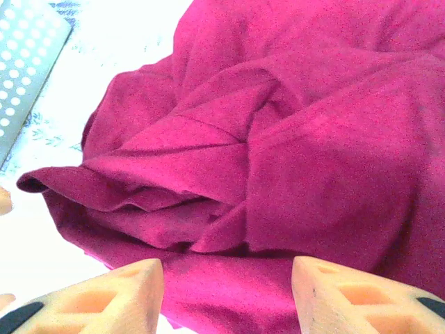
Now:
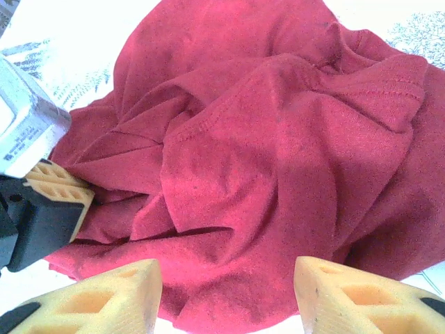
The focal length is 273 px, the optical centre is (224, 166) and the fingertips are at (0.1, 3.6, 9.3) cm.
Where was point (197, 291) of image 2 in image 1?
[270, 324]
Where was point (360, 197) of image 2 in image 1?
out of view
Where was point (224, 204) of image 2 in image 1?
[319, 229]
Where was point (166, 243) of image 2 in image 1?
[240, 265]
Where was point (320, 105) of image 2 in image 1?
out of view
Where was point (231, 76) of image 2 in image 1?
[335, 68]
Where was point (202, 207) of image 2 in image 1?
[291, 228]
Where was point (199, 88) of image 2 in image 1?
[293, 76]
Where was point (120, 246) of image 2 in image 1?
[181, 258]
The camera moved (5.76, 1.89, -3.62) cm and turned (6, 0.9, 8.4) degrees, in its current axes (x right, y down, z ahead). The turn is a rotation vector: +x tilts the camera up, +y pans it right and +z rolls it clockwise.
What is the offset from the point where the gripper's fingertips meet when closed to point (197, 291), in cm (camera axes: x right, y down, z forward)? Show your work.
In image 1: (270, 324)
Lens distortion: small
Corrected for the turn = (270, 324) rotated by (-6, -0.9, -8.4) degrees = (295, 355)
Parallax in x = 295 − 197 = 98 px
Pixels from centre = 295 − 224 = 71 px
Depth = (focal length × move right − pixels from centre × move ahead) / parallax = (273 × 5.76 − 71 × (-3.62)) / 98 = (1572.48 − (-257.02)) / 98 = 1829.5 / 98 = 18.7 cm
Right of the camera = (x − centre x) × depth / focal length = (197 − 224) × 18.7 / 273 = -1.8 cm
Down from the camera = (y − centre y) × depth / focal length = (291 − 166) × 18.7 / 273 = 8.6 cm
From the fingertips = (right, down, depth) − fingertips = (-1.8, 8.6, 18.7) − (0.1, 3.6, 9.3) = (-1.9, 5.0, 9.4) cm
Is that point where the fingertips would close? no
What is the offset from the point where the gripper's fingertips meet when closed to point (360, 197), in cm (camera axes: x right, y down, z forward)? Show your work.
In image 1: out of view, so can't triangulate
Estimated depth ≈ 15.0 cm
Right of the camera = (x − centre x) × depth / focal length = (360 − 224) × 15.0 / 273 = 7.5 cm
Down from the camera = (y − centre y) × depth / focal length = (197 − 166) × 15.0 / 273 = 1.7 cm
From the fingertips = (right, down, depth) − fingertips = (7.5, 1.7, 15.0) − (0.1, 3.6, 9.3) = (7.4, -1.9, 5.7) cm
Is that point where the fingertips would close? no
